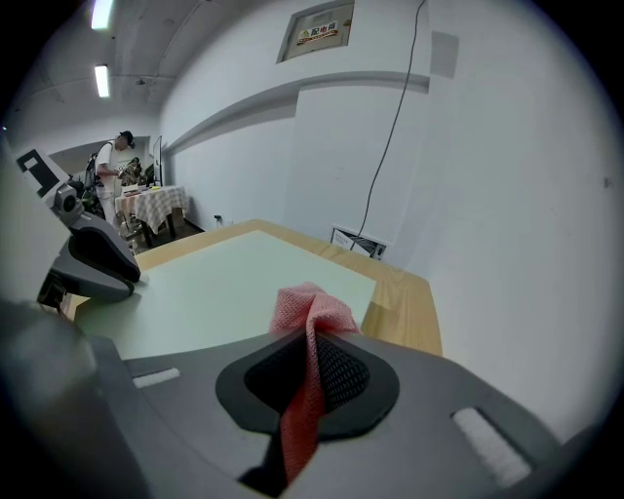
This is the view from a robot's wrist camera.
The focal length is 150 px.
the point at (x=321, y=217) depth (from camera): 80 centimetres
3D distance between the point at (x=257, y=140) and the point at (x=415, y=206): 116 centimetres
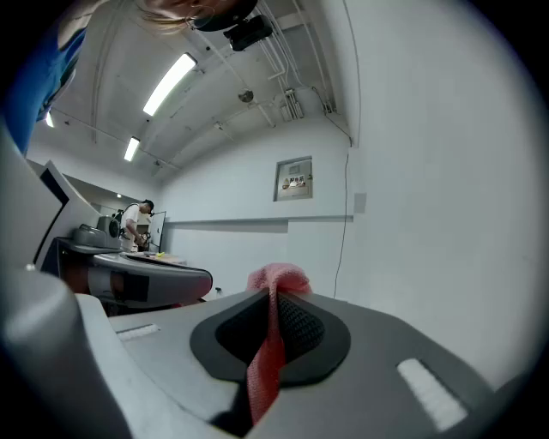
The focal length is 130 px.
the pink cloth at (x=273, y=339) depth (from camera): 9 centimetres
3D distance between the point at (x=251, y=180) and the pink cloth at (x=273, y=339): 179 centimetres
